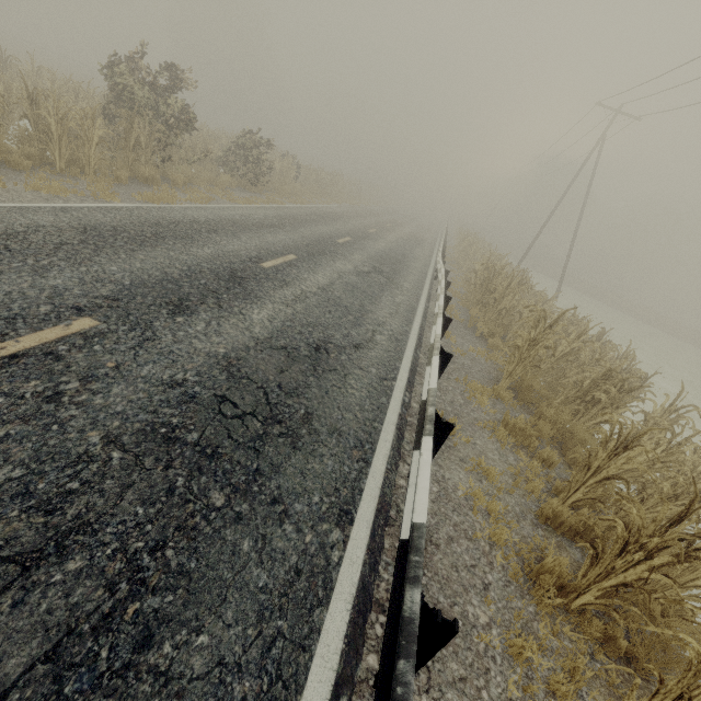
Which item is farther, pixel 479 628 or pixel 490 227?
pixel 490 227

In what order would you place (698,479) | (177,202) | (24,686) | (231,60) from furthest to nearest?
(231,60) → (177,202) → (698,479) → (24,686)

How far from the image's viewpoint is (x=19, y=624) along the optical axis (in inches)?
71.4

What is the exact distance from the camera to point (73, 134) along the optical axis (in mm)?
11047

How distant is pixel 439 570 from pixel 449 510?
0.78 meters

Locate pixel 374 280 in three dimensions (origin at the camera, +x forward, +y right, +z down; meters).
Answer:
(10.28, 0.69, -2.04)

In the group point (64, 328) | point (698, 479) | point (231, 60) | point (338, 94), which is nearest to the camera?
point (64, 328)

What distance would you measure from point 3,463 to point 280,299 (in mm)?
4593

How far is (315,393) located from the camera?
14.9ft

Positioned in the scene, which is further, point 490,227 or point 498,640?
point 490,227

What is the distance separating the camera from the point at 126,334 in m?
4.02

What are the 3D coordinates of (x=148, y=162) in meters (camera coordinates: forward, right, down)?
(11.71, -6.75, -6.28)

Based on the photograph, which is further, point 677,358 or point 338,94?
point 338,94

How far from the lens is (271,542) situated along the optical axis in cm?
271

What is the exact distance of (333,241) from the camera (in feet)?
41.4

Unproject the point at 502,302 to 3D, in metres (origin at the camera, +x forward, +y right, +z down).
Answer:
(10.56, 4.57, -1.44)

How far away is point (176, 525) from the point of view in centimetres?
253

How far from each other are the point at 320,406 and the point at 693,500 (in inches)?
143

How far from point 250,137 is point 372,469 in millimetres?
17004

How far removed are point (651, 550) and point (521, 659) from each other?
1419 millimetres

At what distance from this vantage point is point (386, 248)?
15773 millimetres
